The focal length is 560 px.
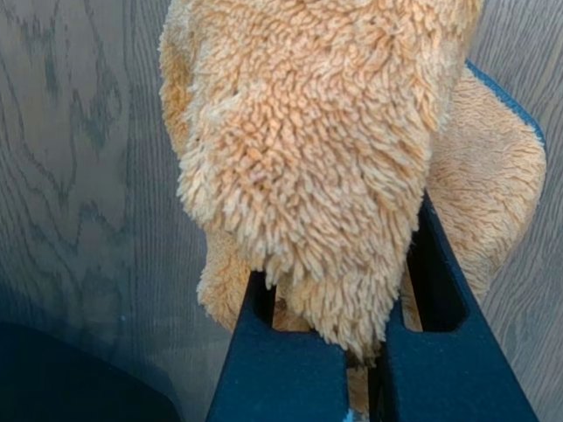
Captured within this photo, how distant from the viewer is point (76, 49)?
1.362 feet

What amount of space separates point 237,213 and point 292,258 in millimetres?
11

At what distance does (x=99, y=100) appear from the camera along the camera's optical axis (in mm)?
433

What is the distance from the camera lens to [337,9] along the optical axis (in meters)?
0.09

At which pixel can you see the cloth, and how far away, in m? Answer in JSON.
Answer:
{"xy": [329, 121], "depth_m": 0.085}

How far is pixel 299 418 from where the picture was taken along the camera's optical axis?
0.07 m

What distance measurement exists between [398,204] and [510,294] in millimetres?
457

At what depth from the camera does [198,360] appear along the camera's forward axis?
0.55m

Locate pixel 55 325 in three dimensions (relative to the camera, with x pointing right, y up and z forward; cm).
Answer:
(-21.3, -10.8, 54.0)

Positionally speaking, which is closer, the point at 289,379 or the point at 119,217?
the point at 289,379

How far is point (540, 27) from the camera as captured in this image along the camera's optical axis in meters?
0.39

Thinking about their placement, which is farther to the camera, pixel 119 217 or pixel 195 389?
pixel 195 389

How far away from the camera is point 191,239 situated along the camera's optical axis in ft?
1.61

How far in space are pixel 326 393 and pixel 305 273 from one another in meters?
0.02

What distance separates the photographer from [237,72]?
9.1 cm

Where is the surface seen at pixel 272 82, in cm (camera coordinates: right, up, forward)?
(-0.1, 2.0, 8.8)

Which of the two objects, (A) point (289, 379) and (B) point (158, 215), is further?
(B) point (158, 215)
